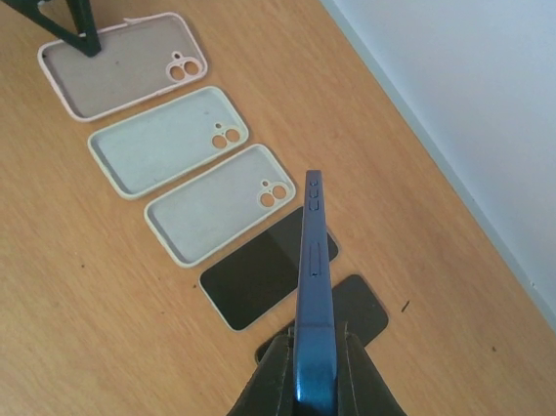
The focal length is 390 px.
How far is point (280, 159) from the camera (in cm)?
44.5
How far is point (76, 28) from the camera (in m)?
0.369
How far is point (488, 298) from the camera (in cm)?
50.4
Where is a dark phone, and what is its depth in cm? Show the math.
Pixel: (250, 280)
Opposite edges: (248, 242), (284, 296)
Size in pixels = sqrt((284 - 248)^2 + (296 - 242)^2) = 65 px
Physical size ≈ 6.7 cm
Depth = focal length * physical size / size in pixels = 390 * 6.7 / 65 = 40.2 cm
